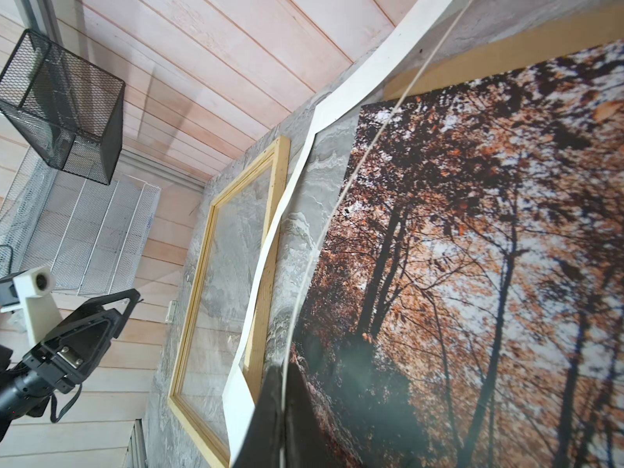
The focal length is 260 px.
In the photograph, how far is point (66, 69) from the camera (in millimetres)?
357

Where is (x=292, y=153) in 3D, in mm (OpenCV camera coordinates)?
(-35, -121, 415)

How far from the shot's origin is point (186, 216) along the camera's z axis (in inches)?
34.54

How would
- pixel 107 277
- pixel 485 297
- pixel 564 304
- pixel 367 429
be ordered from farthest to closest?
pixel 107 277
pixel 367 429
pixel 485 297
pixel 564 304

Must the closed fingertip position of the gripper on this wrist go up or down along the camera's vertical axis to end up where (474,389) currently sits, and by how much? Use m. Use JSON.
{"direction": "down", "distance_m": 0.031}

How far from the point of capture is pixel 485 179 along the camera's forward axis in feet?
0.60

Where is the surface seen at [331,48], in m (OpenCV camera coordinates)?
(0.023, -0.223, 0.336)

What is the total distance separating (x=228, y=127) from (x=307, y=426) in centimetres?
57.7

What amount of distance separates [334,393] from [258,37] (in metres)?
0.40

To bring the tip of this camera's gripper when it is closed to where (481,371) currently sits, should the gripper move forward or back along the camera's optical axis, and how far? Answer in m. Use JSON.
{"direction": "forward", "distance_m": 0.062}

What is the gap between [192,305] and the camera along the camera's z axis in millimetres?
576

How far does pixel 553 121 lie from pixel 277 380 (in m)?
0.20

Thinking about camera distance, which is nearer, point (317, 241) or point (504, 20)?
point (504, 20)

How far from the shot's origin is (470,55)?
21.4 cm

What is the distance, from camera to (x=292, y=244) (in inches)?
13.51

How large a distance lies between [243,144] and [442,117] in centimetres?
47.6

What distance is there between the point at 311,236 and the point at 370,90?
16.9 centimetres

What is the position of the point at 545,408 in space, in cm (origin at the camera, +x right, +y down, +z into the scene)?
(10.6, 7.5, 13.6)

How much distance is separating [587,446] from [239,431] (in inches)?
11.39

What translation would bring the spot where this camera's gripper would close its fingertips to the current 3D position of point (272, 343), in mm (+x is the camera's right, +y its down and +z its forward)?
(-38, 77, 224)

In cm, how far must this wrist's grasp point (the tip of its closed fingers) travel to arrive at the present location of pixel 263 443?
3.4

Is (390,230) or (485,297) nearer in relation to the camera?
(485,297)

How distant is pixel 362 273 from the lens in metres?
0.24

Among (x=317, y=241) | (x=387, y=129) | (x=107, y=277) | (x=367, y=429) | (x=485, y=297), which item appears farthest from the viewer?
(x=107, y=277)

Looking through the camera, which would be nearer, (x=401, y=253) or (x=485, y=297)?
(x=485, y=297)

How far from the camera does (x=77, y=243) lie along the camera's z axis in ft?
2.00

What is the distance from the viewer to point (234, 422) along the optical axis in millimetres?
308
